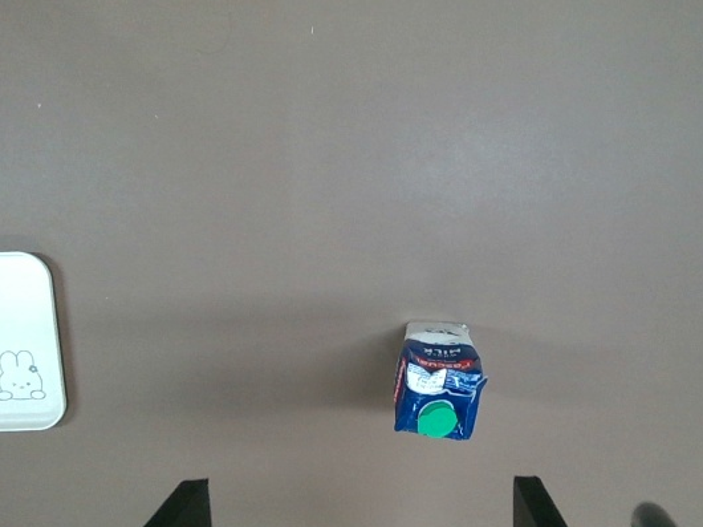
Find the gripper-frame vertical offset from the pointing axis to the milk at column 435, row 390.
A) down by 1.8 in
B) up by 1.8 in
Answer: A)
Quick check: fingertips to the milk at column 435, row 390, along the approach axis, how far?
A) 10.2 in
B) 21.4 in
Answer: A)
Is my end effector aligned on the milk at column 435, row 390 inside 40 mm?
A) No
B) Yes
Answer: A)
